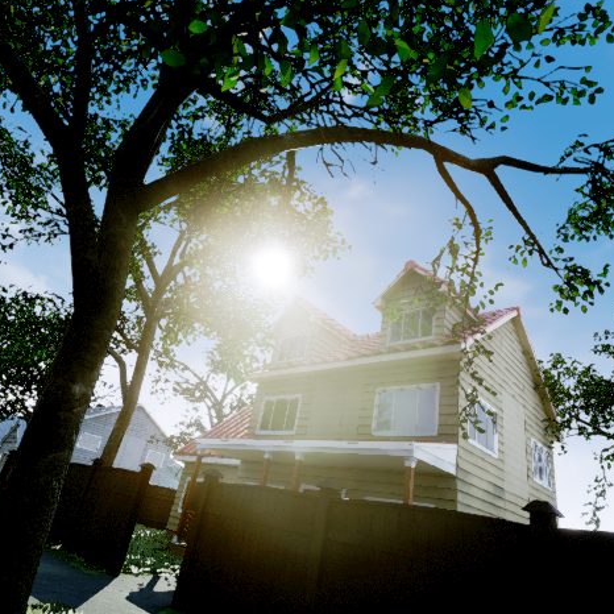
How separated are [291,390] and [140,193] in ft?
32.6

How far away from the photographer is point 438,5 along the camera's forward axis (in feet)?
30.9

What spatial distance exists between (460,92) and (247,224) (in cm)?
867

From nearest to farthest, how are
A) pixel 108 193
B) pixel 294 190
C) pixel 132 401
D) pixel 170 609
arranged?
pixel 108 193 < pixel 170 609 < pixel 294 190 < pixel 132 401

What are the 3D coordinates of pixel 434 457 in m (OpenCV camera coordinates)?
(2.79, 3.33, 9.15)

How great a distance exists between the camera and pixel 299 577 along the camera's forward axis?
5.66m

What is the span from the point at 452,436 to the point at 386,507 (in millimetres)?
5561

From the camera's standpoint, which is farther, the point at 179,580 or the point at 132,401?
the point at 132,401

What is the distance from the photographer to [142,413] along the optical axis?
1712 inches

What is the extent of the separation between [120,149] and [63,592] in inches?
280

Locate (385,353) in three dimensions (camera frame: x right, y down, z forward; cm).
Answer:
(239, 145, 1275)

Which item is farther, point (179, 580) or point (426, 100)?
point (426, 100)

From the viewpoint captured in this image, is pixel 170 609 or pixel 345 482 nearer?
pixel 170 609

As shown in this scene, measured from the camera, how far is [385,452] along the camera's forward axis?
9.00 metres

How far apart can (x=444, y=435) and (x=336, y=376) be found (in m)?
4.23

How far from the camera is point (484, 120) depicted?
6676mm

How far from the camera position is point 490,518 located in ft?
14.6

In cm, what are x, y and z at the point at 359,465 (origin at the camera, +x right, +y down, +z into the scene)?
(138, 422, 1103)

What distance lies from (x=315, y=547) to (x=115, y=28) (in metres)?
11.4

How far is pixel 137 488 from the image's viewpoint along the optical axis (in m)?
9.31

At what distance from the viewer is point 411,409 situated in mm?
11357

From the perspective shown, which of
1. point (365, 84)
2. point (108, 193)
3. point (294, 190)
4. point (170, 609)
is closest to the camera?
point (365, 84)

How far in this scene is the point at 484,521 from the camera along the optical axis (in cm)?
449
